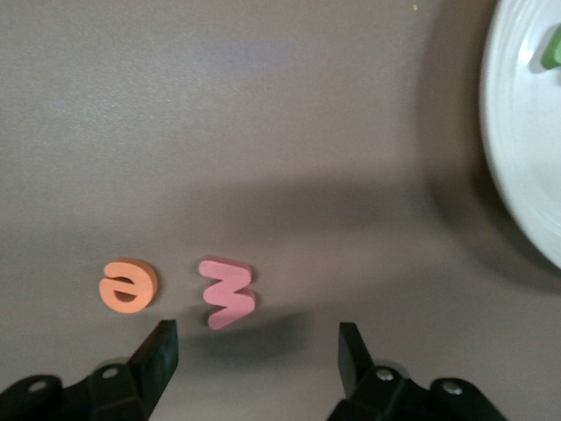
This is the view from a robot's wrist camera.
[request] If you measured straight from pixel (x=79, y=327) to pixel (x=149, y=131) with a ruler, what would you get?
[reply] Around 0.106 m
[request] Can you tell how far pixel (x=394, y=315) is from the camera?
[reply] Around 0.177 m
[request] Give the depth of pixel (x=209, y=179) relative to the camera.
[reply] Around 0.160 m
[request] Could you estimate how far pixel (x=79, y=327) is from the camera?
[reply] Around 0.171 m
